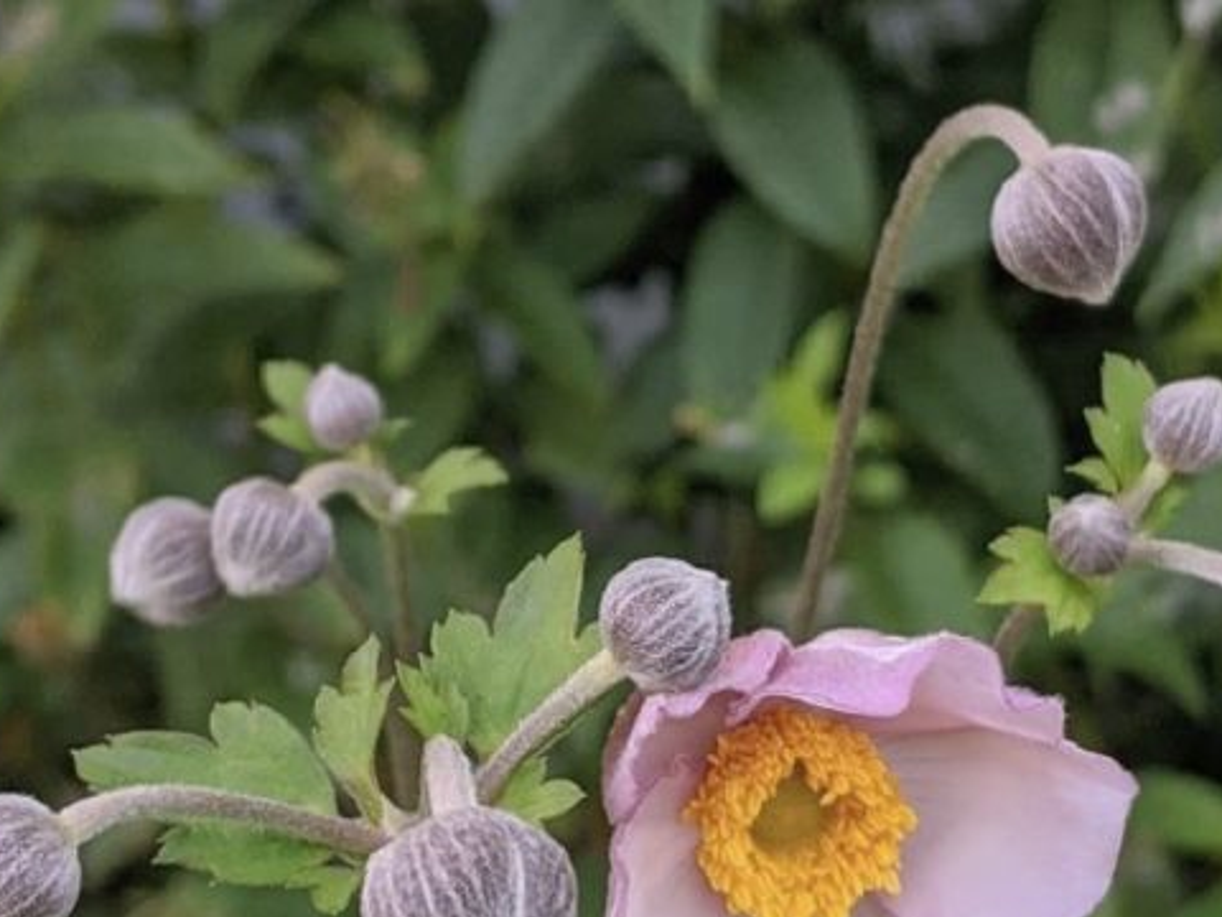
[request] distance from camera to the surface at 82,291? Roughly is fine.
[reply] 21 inches
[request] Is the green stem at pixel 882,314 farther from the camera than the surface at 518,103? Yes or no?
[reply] no
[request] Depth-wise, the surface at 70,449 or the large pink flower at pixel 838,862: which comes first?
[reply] the large pink flower at pixel 838,862
